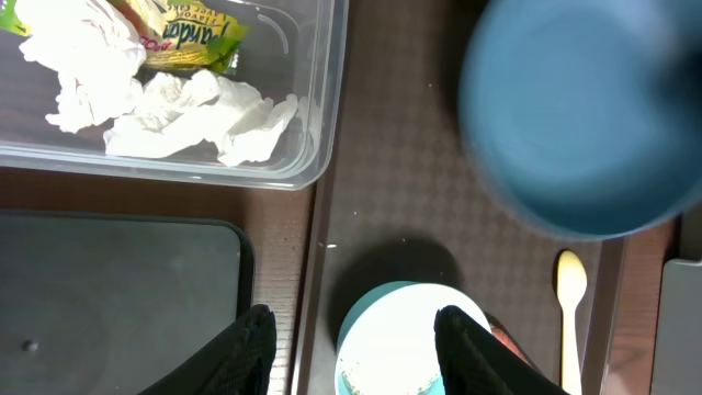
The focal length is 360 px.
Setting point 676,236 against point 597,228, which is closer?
point 597,228

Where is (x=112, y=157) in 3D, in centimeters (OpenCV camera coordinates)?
(-14.8, -2.5, 21.7)

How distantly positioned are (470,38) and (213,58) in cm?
20.5

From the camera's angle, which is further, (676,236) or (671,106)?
(676,236)

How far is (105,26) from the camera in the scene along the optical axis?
189mm

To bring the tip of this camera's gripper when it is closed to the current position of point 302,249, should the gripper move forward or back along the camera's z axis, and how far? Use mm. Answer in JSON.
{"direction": "forward", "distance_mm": 173}

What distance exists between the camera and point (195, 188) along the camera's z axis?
24.6cm

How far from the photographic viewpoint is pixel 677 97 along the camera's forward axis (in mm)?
273

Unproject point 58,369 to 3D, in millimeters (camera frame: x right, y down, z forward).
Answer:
(-192, 111, 229)

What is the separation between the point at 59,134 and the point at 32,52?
51mm

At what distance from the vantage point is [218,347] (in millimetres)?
68

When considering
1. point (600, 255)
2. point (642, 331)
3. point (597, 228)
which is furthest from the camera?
point (642, 331)

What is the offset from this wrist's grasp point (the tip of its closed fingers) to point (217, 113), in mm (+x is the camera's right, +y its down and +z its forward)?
(-79, -84, 114)

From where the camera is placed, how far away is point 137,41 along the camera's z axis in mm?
196

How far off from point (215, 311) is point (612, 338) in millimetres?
367

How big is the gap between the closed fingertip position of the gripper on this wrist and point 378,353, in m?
0.204

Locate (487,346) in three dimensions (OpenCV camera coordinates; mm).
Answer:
(27, 30, 71)

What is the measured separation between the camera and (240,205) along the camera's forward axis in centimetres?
25.5

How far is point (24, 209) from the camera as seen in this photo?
0.221 m

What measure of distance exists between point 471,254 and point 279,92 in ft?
0.668

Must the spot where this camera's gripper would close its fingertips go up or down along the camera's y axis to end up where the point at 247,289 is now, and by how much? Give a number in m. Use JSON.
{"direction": "down", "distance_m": 0.032}

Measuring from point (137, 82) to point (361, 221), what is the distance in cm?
17.1

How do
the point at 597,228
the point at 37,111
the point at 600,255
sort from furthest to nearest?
1. the point at 600,255
2. the point at 597,228
3. the point at 37,111

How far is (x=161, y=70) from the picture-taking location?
0.712ft

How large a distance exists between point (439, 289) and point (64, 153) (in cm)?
25.6

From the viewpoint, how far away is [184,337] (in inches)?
9.75

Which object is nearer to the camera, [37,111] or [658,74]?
[37,111]
